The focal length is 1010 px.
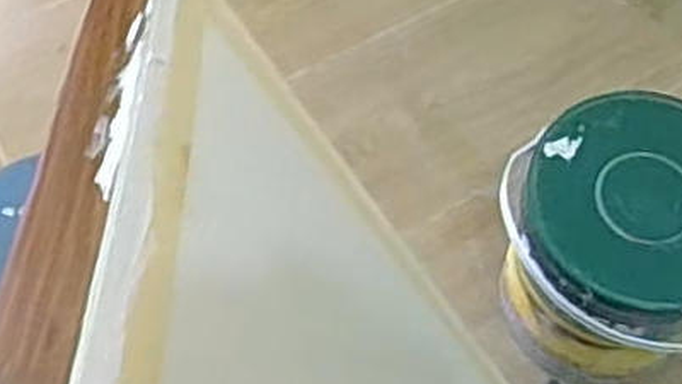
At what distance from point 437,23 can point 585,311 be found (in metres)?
0.413

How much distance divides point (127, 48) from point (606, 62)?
0.769m

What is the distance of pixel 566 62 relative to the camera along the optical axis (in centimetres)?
99.9

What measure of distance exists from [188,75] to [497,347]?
591 millimetres

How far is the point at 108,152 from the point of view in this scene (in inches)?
10.49

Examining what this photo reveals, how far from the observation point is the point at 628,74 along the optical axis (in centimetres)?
98.6

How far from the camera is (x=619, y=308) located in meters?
0.692

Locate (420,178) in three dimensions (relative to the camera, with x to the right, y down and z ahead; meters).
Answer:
(0.074, -0.013, 0.944)

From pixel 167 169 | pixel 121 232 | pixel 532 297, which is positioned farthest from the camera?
pixel 532 297

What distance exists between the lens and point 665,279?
68.3cm

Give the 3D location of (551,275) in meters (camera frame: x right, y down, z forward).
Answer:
(0.149, 0.059, 0.709)

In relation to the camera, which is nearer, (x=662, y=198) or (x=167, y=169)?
(x=167, y=169)

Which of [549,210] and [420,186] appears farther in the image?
[420,186]

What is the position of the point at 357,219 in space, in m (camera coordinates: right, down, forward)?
(0.007, 0.011, 0.429)

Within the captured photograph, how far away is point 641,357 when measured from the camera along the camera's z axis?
30.95 inches

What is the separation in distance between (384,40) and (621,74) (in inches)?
9.43

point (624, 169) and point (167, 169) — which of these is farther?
point (624, 169)

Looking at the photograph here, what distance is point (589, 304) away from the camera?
0.704m

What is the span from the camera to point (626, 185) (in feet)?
2.358

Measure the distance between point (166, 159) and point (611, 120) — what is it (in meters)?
0.513

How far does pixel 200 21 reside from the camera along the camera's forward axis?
1.161 feet

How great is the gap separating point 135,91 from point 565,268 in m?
0.471

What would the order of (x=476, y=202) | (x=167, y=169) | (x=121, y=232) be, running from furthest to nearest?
(x=476, y=202) > (x=167, y=169) > (x=121, y=232)
